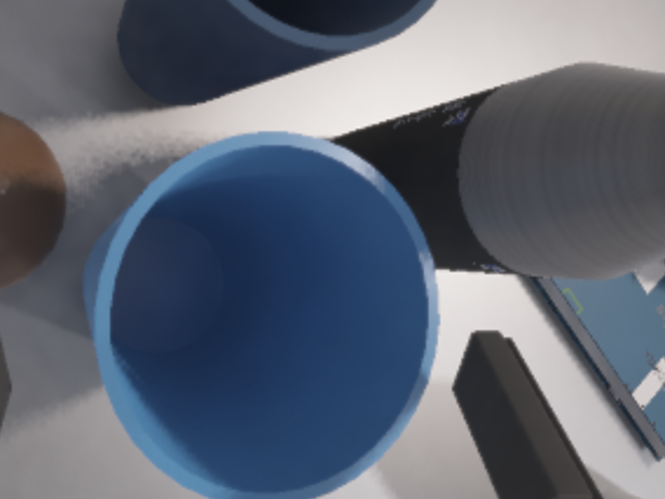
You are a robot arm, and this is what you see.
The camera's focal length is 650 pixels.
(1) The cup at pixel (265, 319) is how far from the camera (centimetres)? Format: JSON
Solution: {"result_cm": 21.4}
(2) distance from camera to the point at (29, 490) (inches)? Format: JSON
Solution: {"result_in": 8.4}
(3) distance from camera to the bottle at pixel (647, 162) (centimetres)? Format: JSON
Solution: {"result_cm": 14.4}
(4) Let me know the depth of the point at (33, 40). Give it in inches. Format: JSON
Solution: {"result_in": 8.3}
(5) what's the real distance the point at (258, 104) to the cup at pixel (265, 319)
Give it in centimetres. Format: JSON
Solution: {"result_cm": 8.9}
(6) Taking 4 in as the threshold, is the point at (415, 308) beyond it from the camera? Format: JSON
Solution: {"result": true}
